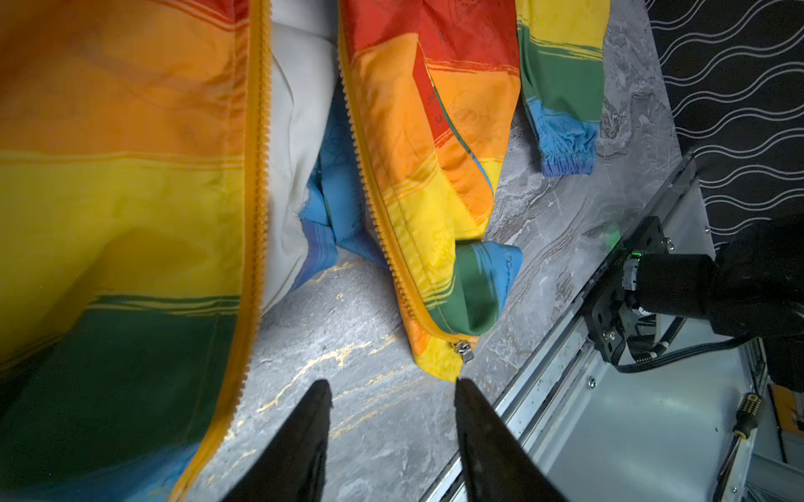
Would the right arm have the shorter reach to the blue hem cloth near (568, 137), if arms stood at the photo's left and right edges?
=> Yes.
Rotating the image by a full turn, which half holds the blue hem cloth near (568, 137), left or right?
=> Right.
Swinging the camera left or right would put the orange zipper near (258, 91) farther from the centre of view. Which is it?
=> Right.
